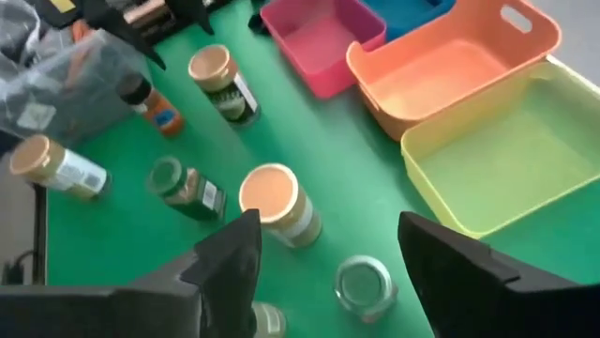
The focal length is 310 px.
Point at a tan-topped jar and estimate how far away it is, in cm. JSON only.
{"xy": [213, 69], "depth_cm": 38.4}
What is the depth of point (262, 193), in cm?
28.3
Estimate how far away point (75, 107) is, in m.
0.49
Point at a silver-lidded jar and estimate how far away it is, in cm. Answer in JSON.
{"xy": [366, 286], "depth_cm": 22.8}
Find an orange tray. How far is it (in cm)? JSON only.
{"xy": [422, 73], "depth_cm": 42.9}
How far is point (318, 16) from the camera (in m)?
0.54
